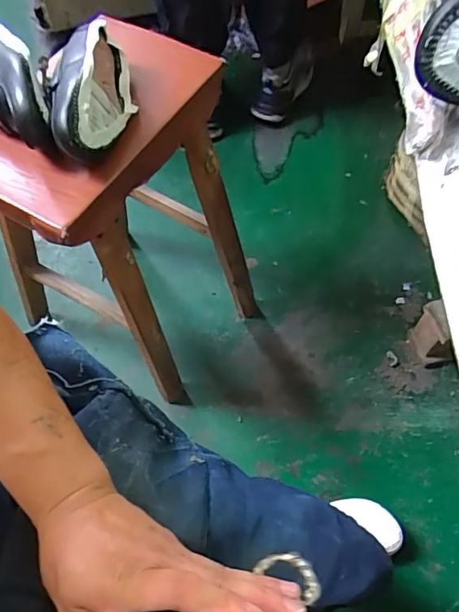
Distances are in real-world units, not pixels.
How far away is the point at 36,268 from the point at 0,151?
0.280m

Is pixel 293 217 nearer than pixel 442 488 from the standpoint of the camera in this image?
No

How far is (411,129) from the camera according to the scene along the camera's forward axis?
466 mm

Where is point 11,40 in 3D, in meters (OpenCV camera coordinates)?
(-0.278, -0.324, 0.679)

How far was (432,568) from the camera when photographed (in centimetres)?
83.1

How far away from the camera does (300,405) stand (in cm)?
102.5

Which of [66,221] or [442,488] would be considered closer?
[66,221]

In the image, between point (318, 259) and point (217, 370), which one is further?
point (318, 259)

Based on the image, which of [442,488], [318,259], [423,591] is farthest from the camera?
[318,259]

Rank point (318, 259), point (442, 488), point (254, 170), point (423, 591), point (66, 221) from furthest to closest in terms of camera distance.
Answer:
point (254, 170) → point (318, 259) → point (442, 488) → point (423, 591) → point (66, 221)

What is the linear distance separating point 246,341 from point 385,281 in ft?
1.189

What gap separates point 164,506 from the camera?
1.224 feet

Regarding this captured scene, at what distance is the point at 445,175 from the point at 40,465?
371 millimetres

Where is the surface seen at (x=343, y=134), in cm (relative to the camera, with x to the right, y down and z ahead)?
(29.8, -43.2, 140.3)

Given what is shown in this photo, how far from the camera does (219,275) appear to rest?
1.176 meters

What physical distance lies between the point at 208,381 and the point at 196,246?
342mm

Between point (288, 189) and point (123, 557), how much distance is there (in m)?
1.191

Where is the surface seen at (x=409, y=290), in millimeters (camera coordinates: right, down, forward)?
(415, -24, 1159)

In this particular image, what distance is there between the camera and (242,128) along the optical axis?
4.652 feet

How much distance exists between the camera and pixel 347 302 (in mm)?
1155

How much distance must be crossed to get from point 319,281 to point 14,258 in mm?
672

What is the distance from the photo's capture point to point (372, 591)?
809 millimetres

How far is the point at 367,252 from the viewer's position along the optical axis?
123.1cm
